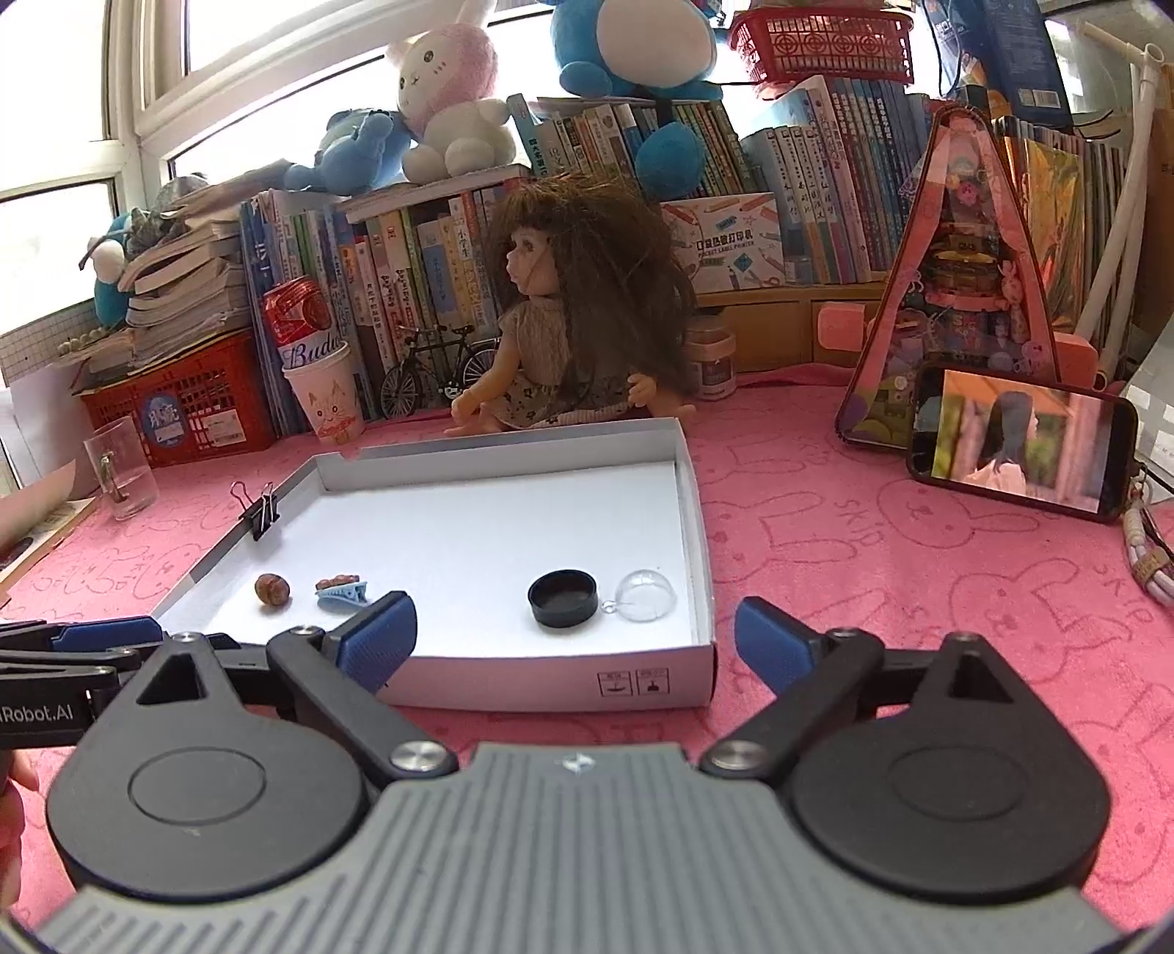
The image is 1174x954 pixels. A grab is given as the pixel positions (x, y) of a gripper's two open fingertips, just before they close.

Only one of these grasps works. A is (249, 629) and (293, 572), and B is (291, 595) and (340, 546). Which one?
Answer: A

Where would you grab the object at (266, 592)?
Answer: [[250, 627], [302, 574]]

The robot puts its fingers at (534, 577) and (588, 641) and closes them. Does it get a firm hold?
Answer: Yes

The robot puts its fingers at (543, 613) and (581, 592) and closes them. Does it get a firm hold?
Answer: No

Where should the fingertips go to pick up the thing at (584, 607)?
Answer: [[511, 614], [619, 592]]

